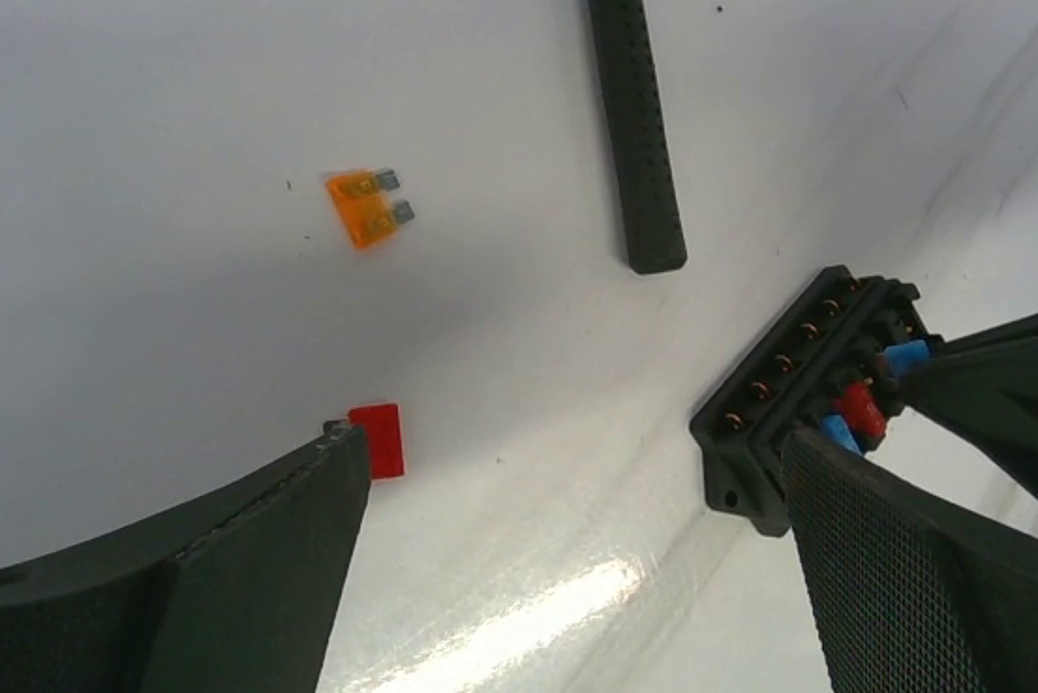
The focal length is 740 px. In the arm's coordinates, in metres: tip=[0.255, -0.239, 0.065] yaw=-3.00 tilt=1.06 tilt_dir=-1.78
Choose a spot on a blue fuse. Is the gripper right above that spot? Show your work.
Blue fuse: at (905, 355)
Spot straight below the gripper: (438, 430)
Offset right in the picture ≈ 0.137 m
Offset up in the picture ≈ 0.022 m
Picture right, in the arm's axes = (cos(yaw), sin(yaw)) = (cos(-3.00), sin(-3.00)) = (-0.990, -0.141)
Picture up, in the arm's axes = (-sin(yaw), cos(yaw)) = (0.141, -0.990)
Move = offset right × picture right + offset up × picture up = 0.137 × (-0.990, -0.141) + 0.022 × (0.141, -0.990) = (-0.133, -0.041) m
Goal = tip + move = (0.255, -0.239) + (-0.133, -0.041) = (0.122, -0.280) m
Length of the move = √((-0.133)² + (-0.041)²) = 0.139 m
Lined up (within 0.02 m)? 0.139 ≥ 0.02, so no
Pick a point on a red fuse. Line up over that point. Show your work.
Red fuse: at (856, 402)
Spot straight below the gripper: (438, 430)
Offset right in the picture ≈ 0.129 m
Offset up in the picture ≈ 0.008 m
Picture right, in the arm's axes = (cos(yaw), sin(yaw)) = (cos(-3.00), sin(-3.00)) = (-0.990, -0.141)
Picture up, in the arm's axes = (-sin(yaw), cos(yaw)) = (0.141, -0.990)
Move = offset right × picture right + offset up × picture up = 0.129 × (-0.990, -0.141) + 0.008 × (0.141, -0.990) = (-0.127, -0.026) m
Goal = tip + move = (0.255, -0.239) + (-0.127, -0.026) = (0.128, -0.265) m
Length of the move = √((-0.127)² + (-0.026)²) = 0.130 m
Lined up to begin with (within 0.02 m)? 0.130 ≥ 0.02, so no
